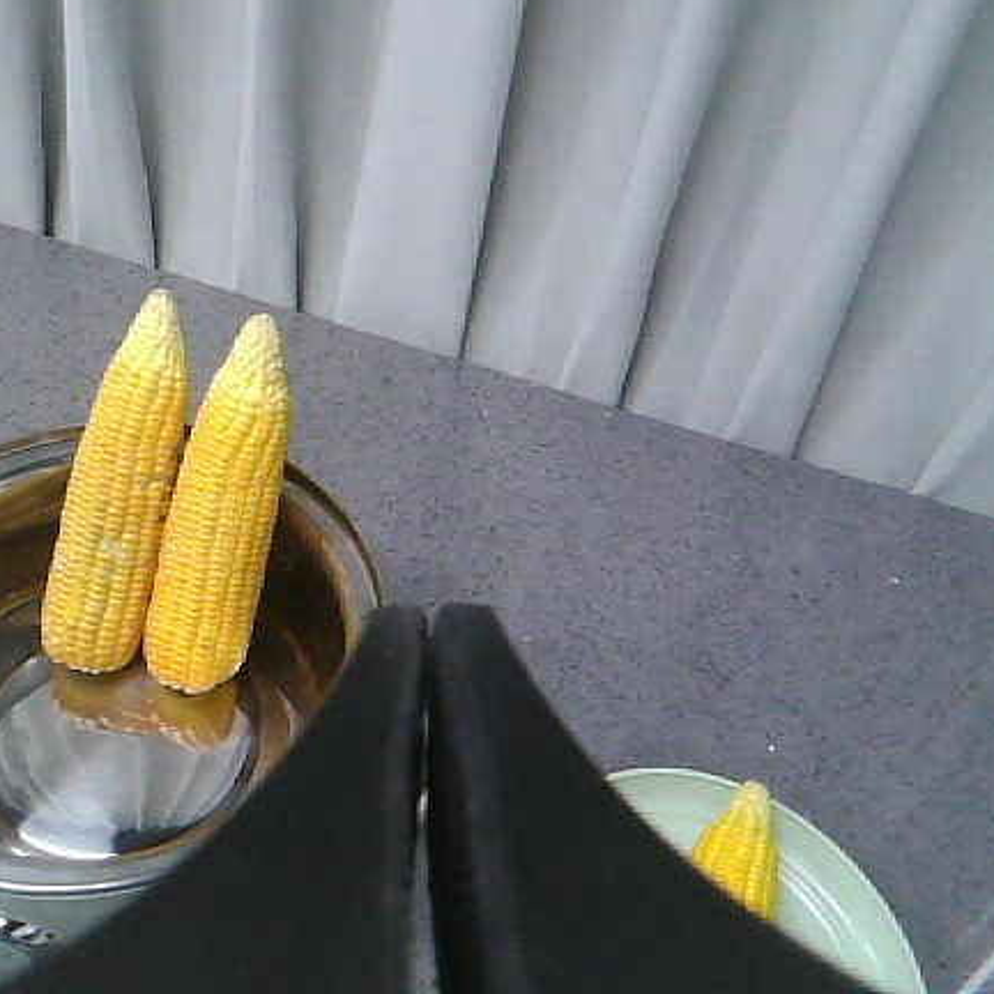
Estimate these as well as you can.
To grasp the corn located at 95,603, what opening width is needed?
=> 4.4 cm
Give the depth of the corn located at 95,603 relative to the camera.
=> 52.1 cm
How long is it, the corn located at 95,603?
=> 17.9 cm
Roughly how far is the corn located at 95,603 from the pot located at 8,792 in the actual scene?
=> 8.7 cm
